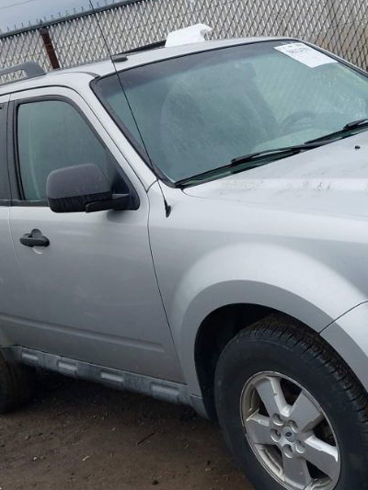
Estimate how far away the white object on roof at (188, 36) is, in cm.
435.9
